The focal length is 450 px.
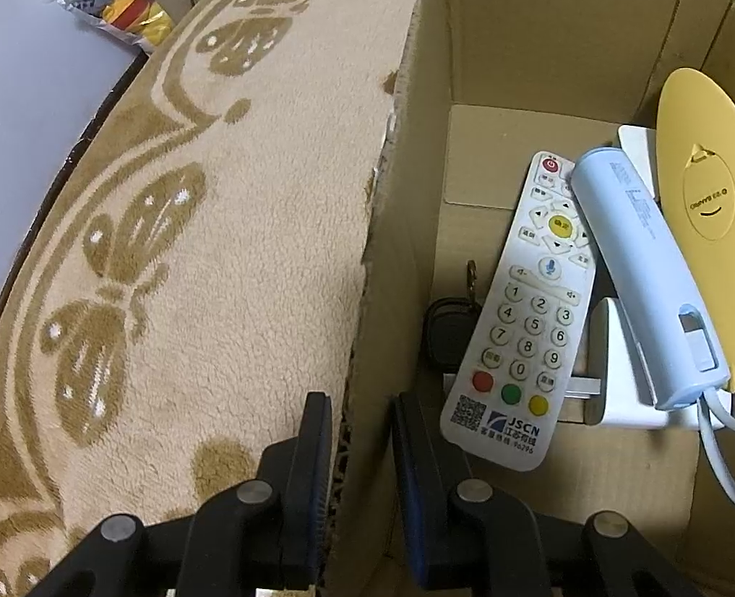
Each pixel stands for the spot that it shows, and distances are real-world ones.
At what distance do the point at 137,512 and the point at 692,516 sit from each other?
10.66 inches

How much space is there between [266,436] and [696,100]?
24.9 cm

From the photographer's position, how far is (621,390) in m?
0.146

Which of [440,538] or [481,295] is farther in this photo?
[481,295]

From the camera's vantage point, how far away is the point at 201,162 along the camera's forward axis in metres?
0.277

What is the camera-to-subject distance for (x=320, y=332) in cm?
20.7

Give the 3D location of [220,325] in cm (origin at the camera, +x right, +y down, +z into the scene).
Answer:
(-7.6, 1.4, 22.2)

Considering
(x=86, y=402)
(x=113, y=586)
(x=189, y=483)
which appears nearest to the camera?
(x=113, y=586)

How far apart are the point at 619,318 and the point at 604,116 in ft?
0.417

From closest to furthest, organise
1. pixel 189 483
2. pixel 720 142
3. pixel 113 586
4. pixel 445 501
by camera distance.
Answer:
1. pixel 113 586
2. pixel 445 501
3. pixel 720 142
4. pixel 189 483

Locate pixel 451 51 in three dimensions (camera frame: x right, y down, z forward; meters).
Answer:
(0.041, -0.119, 0.190)

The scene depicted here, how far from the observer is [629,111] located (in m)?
0.200

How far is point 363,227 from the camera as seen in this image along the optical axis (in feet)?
0.730

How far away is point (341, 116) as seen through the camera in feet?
0.839

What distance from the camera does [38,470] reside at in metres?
0.225

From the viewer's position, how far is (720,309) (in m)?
0.129

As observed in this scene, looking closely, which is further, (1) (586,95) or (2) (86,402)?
(2) (86,402)

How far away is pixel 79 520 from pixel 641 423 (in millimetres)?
298

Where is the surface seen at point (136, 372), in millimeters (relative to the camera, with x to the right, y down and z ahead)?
(-131, 42, 228)

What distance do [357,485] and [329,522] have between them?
1.4 cm

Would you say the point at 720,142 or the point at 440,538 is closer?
the point at 440,538

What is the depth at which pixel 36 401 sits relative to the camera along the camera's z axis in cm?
24.5

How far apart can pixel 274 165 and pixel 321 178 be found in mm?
35
